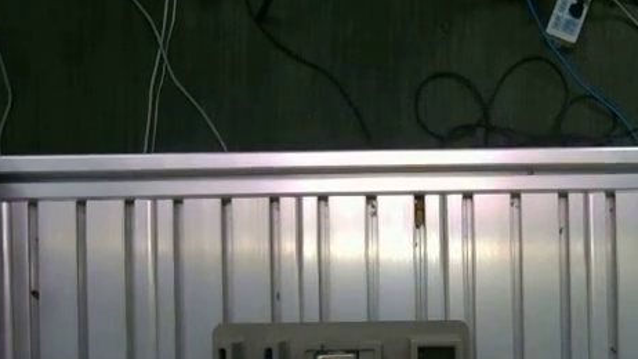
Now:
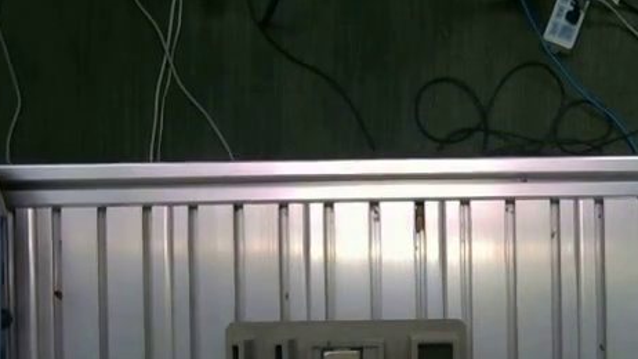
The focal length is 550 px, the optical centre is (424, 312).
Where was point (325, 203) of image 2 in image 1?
[319, 197]
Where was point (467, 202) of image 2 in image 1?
[470, 195]
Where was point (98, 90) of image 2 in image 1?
[91, 85]
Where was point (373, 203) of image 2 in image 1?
[370, 197]
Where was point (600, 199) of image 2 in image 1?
[611, 192]
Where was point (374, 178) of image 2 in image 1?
[371, 171]
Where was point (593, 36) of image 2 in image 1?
[596, 30]
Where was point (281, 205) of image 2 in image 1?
[272, 198]
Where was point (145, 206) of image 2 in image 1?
[128, 200]
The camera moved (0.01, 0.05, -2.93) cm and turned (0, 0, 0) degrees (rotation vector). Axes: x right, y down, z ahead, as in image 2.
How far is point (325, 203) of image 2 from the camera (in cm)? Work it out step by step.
Match in image 1: (319, 197)
Lens distortion: small
Without the rotation = (319, 197) rotated by (0, 0, 0) degrees = (319, 197)
Disparity in x = 319 - 325 = -6 px, too small to triangulate
Depth by eye ≈ 48.6 cm
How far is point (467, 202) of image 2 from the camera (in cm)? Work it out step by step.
Match in image 1: (470, 195)
Lens distortion: small
Without the rotation = (470, 195) rotated by (0, 0, 0) degrees = (470, 195)
Disparity in y = 195 - 202 = -7 px, too small to triangulate
Depth by eye ≈ 49.0 cm
